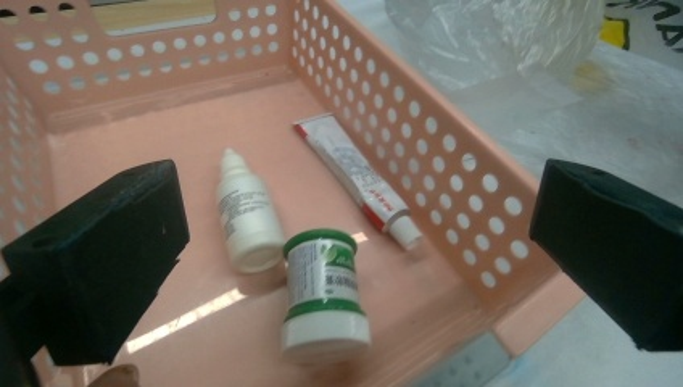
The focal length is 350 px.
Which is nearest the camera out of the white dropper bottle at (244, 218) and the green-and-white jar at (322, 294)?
The green-and-white jar
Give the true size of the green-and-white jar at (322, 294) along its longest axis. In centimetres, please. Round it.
6cm
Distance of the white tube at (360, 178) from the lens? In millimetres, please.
228mm
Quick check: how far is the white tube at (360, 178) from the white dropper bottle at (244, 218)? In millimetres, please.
80mm
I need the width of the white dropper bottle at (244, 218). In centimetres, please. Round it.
3cm
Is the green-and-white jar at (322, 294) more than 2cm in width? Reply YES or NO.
YES
